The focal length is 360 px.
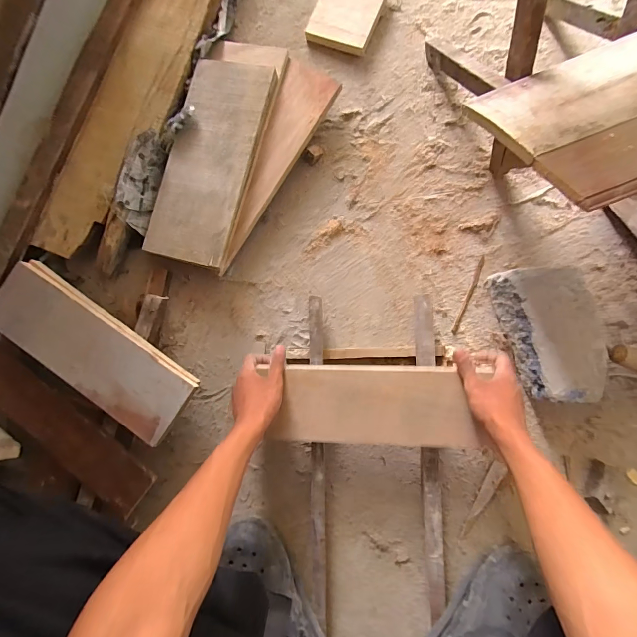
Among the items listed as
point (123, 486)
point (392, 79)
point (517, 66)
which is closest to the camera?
point (517, 66)

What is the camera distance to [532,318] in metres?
0.518

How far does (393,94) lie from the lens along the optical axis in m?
0.631

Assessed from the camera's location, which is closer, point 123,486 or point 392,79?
point 123,486

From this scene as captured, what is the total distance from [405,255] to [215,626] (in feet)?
1.856

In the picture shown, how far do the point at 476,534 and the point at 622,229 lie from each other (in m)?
0.545

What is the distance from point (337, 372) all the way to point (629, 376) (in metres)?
0.471

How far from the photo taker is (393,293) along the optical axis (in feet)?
2.001

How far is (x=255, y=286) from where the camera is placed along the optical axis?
0.627 m

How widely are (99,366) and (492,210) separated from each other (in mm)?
690

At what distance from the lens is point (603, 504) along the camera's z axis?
53.3cm

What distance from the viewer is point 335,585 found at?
1.920 feet

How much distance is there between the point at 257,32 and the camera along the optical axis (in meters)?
0.663

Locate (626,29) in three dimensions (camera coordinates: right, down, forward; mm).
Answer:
(414, -388, 478)

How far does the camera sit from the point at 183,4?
628 mm

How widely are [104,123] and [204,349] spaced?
0.430m

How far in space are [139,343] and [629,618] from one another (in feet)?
2.027

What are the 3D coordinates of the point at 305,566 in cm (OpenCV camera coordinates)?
(-2.1, 40.5, 58.1)

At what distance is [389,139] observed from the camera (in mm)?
627

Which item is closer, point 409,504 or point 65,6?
point 409,504

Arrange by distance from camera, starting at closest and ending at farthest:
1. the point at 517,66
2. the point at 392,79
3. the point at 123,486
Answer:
the point at 517,66
the point at 123,486
the point at 392,79

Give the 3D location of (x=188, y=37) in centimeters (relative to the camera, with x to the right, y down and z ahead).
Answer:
(-22.5, -48.6, 61.5)
